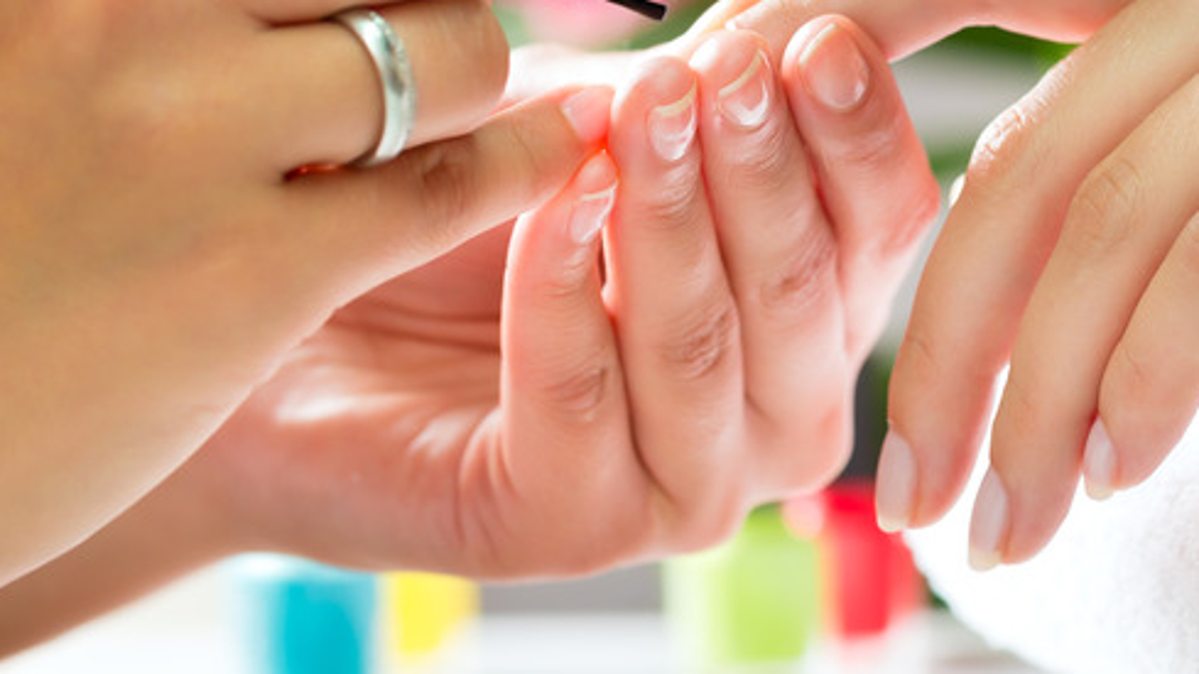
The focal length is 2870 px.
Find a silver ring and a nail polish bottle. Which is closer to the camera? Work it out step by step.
Silver ring: pixel (391, 77), depth ≈ 34.4 cm
Nail polish bottle: pixel (856, 530), depth ≈ 65.5 cm
Compare the depths: 34.4 < 65.5
Answer: silver ring
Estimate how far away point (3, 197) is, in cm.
33.2
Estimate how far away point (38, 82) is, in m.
0.330
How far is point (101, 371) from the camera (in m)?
0.342
